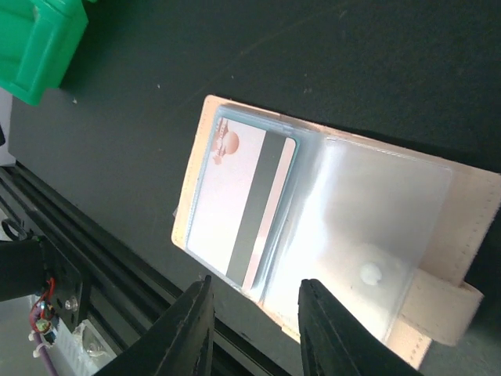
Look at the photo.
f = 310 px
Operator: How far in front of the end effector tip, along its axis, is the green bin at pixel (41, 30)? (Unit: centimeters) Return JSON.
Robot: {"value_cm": 24.7}
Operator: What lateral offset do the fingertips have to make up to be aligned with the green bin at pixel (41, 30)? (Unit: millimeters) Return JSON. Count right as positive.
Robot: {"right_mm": -202}
